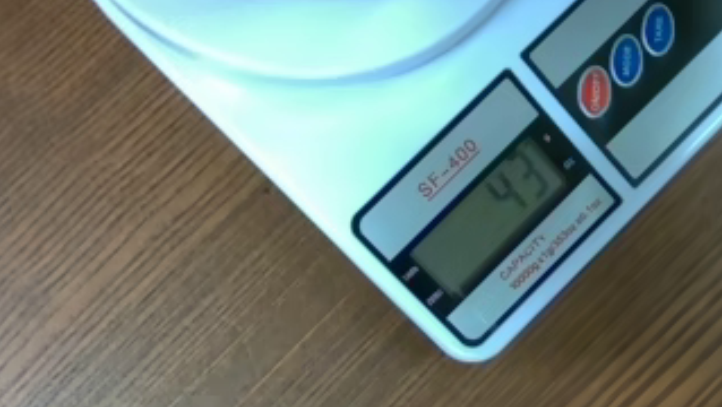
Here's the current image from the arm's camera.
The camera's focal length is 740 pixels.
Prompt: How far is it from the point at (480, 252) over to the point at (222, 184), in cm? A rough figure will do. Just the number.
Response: 9

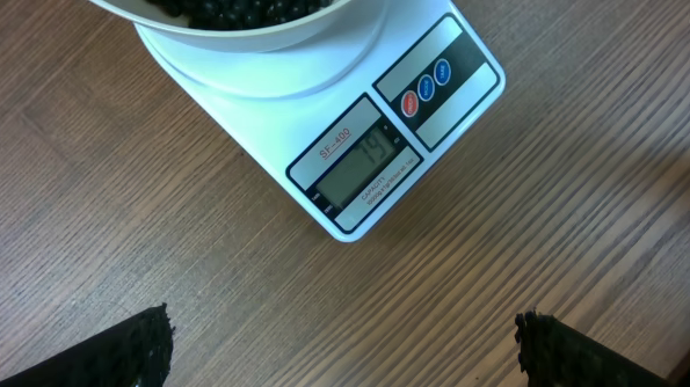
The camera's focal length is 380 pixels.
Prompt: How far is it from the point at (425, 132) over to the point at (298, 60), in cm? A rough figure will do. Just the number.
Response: 9

